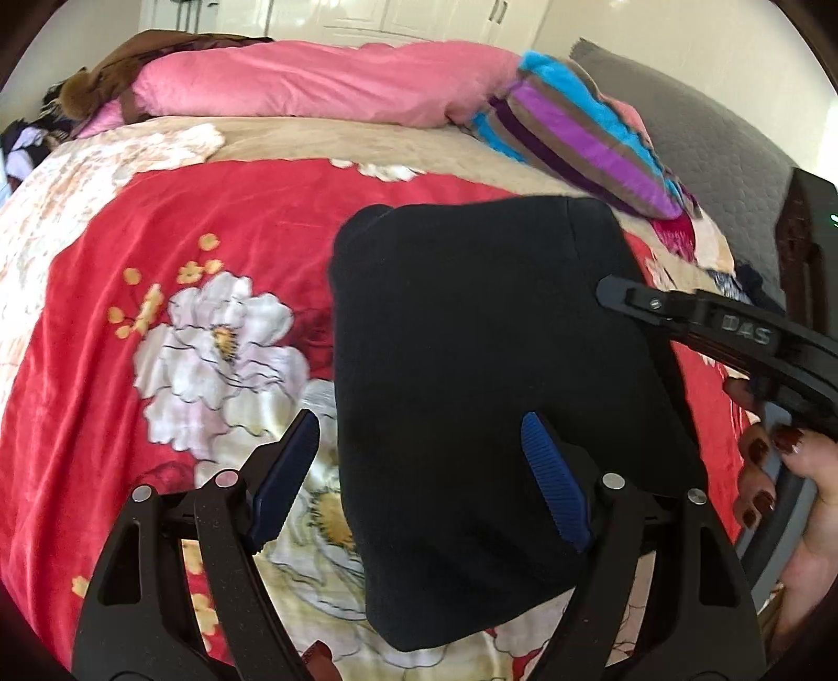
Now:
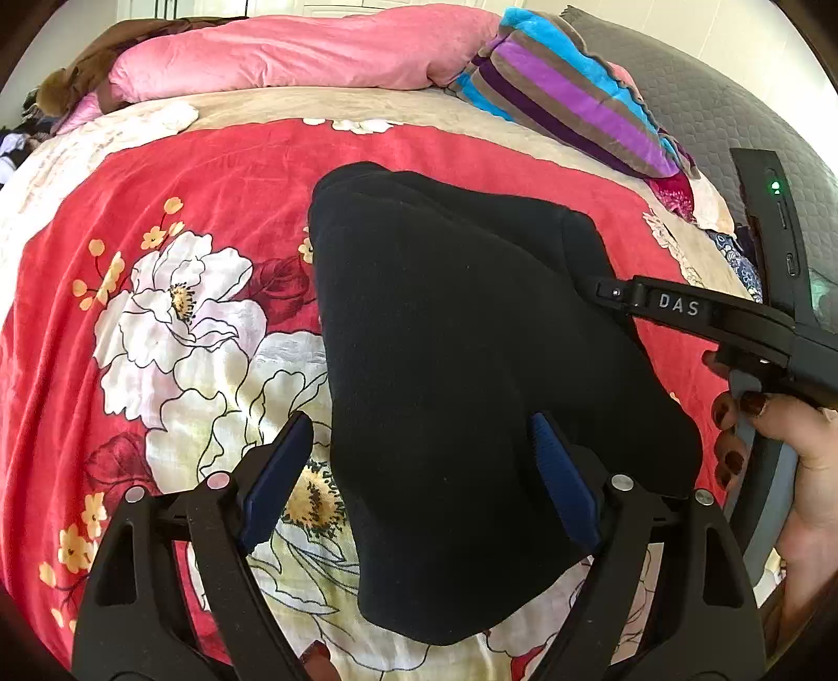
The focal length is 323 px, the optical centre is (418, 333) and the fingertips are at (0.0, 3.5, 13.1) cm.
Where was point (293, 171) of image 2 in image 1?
[325, 217]
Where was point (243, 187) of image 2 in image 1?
[278, 230]
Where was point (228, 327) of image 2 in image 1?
[272, 371]
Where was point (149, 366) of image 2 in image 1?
[196, 402]
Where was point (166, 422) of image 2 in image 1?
[215, 455]
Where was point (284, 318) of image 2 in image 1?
[323, 366]
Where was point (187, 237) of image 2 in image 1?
[225, 277]
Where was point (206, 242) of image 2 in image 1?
[245, 284]
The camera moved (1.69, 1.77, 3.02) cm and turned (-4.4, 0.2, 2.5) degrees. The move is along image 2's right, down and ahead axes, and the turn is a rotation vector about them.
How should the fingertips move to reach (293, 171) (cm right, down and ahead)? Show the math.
Match in image 1: (325, 217)
Lens distortion: too large to triangulate
Depth by eye ≈ 25.3 cm
Right of the camera ≈ -11.4 cm
Down from the camera ≈ -14.9 cm
Offset = (right, down, depth) − fingertips = (-11.4, -14.9, 25.3) − (0.0, 3.5, 13.1) = (-11.4, -18.4, 12.2) cm
Is that point where the fingertips would close? no
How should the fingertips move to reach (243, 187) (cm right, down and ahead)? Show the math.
Match in image 1: (278, 230)
Lens distortion: too large to triangulate
Depth by eye ≈ 22.7 cm
Right of the camera ≈ -15.1 cm
Down from the camera ≈ -12.6 cm
Offset = (right, down, depth) − fingertips = (-15.1, -12.6, 22.7) − (0.0, 3.5, 13.1) = (-15.1, -16.1, 9.6) cm
Is that point where the fingertips would close? no
